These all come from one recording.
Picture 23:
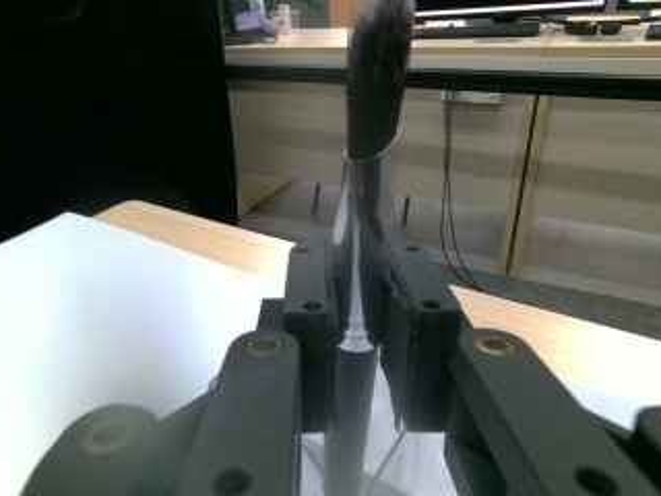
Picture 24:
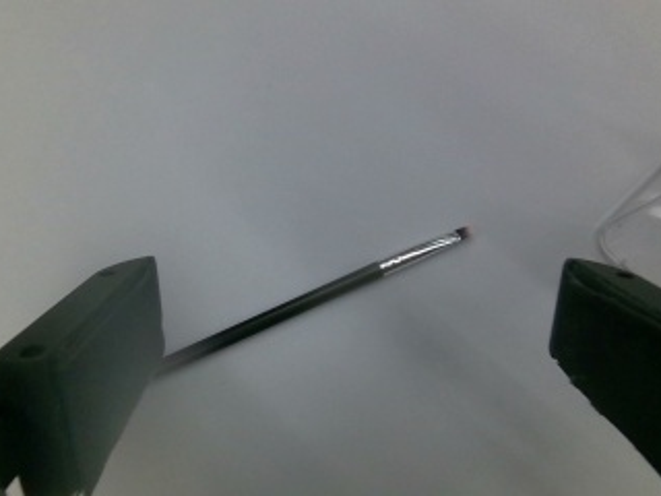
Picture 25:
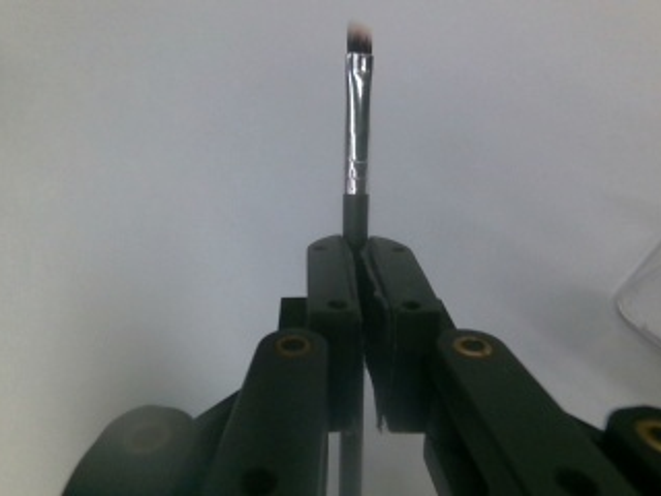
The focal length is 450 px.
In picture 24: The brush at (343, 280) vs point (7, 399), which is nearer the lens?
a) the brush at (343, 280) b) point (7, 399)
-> b
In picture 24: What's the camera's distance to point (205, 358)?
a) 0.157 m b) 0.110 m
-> a
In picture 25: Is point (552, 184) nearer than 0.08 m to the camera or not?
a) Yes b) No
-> b
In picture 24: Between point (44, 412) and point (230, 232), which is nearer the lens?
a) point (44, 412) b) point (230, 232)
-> a
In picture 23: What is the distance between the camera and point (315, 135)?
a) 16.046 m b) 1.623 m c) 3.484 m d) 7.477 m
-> b
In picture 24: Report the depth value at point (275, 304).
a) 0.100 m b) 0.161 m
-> b
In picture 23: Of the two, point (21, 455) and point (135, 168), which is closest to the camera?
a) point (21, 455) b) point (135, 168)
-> a
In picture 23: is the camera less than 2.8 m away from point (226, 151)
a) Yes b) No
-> a
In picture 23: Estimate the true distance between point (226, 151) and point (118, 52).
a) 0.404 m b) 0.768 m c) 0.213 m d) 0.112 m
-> a
